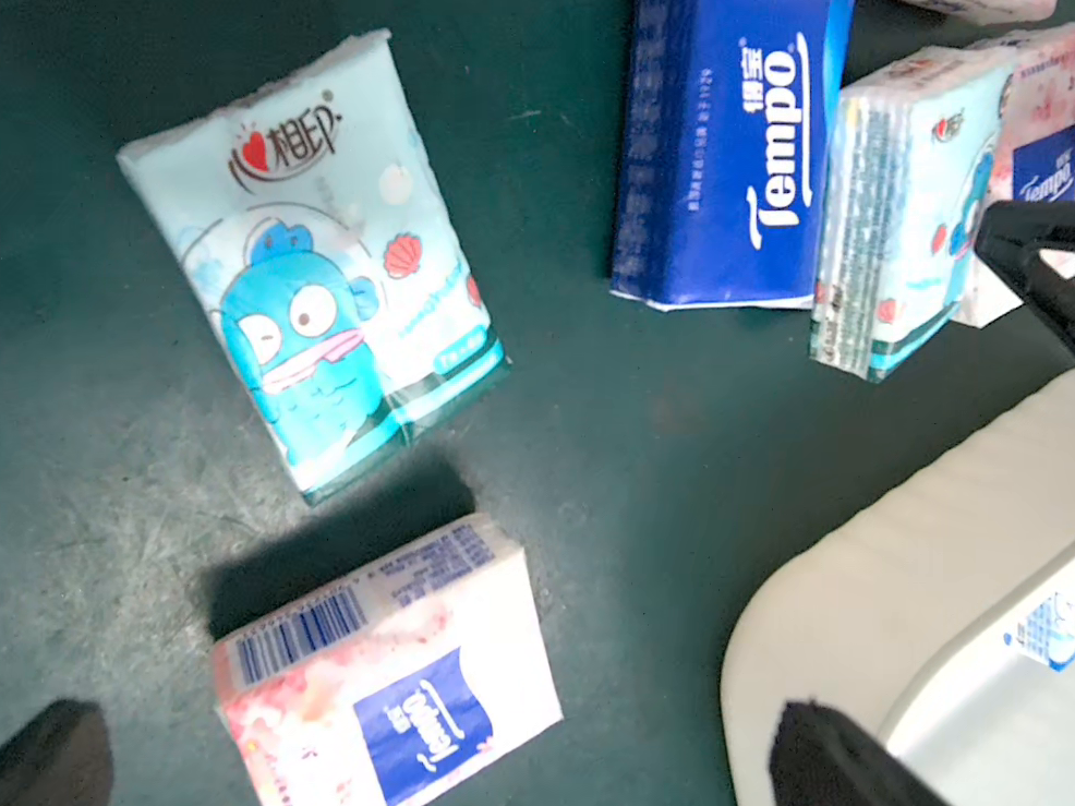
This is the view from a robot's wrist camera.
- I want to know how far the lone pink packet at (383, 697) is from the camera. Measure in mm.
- The depth is 161 millimeters.
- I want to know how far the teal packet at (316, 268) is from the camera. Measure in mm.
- The depth is 134 millimeters.
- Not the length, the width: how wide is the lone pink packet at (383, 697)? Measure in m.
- Around 0.071 meters, I'd say.
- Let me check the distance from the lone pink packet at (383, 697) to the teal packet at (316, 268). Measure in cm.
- Best guess: 9.0 centimeters.
